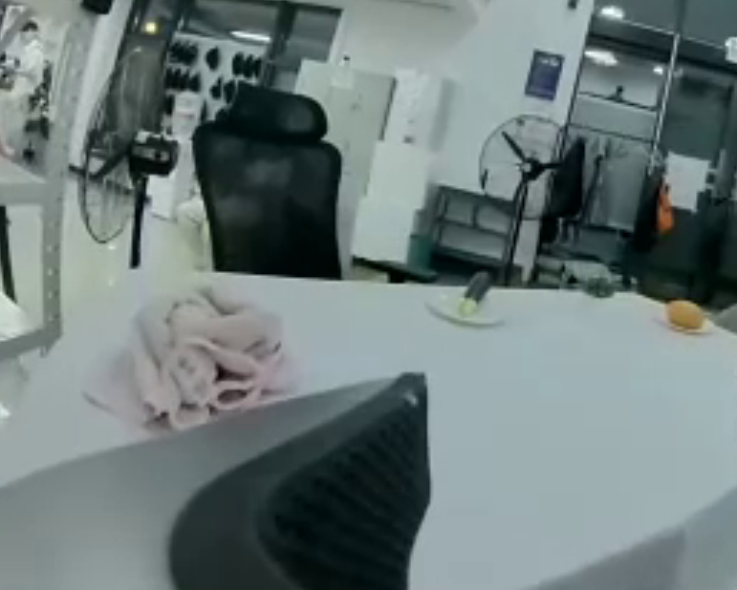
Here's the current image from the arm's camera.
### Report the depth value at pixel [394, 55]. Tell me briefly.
Approximately 3.68 metres.

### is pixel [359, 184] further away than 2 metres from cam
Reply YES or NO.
YES

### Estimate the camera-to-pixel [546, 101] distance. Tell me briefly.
The depth is 3.26 metres.

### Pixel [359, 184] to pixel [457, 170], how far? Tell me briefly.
About 0.84 metres.

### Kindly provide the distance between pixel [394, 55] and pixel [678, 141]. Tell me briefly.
I'd say 2.82 metres.

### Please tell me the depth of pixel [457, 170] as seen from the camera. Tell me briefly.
I'd estimate 3.67 metres.

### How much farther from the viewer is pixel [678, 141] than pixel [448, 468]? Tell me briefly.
Approximately 2.64 metres.

